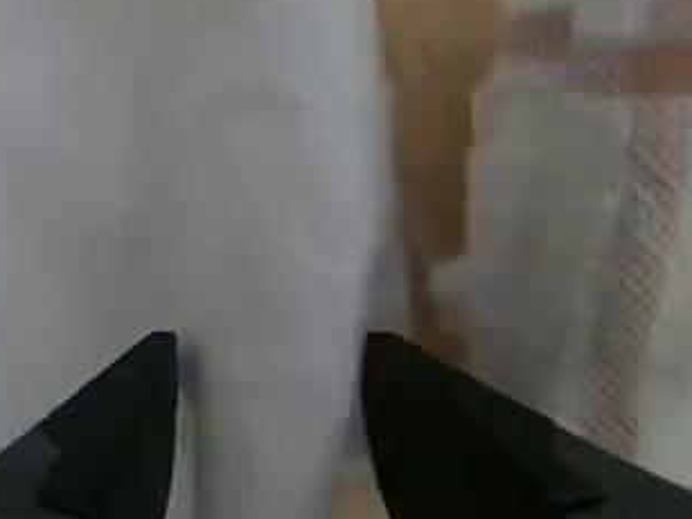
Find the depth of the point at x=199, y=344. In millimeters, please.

approximately 119mm

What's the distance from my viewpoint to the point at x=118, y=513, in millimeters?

approximately 65mm

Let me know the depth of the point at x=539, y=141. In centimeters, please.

approximately 10.4cm

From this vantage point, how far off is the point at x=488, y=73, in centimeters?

approximately 12.1cm

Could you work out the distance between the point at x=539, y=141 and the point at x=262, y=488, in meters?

approximately 0.068m

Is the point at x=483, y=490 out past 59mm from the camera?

yes

